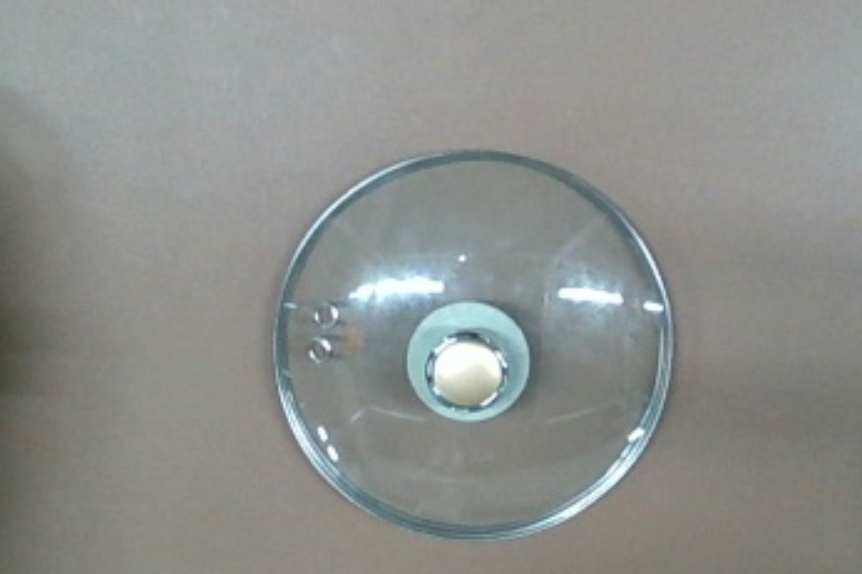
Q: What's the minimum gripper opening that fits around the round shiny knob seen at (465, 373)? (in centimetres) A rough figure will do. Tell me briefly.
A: 4 centimeters wide.
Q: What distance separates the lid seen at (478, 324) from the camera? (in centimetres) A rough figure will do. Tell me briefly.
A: I'd estimate 54 centimeters.
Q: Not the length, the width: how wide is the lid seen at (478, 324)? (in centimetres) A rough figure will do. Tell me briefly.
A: Approximately 24 centimeters.
